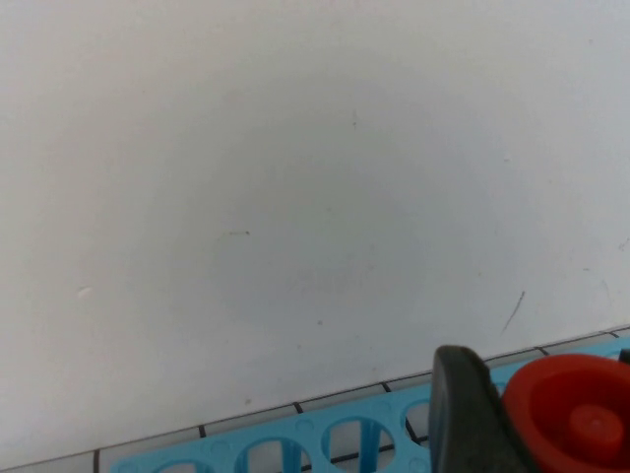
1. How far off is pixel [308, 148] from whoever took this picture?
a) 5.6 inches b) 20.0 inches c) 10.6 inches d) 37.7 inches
c
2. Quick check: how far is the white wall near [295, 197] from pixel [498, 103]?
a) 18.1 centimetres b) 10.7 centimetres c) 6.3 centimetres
b
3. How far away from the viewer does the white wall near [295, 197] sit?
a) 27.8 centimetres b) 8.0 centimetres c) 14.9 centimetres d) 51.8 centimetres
a
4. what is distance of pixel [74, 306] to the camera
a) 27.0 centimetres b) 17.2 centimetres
a
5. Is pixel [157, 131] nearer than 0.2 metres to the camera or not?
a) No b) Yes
a
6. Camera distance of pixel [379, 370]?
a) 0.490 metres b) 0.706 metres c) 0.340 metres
c
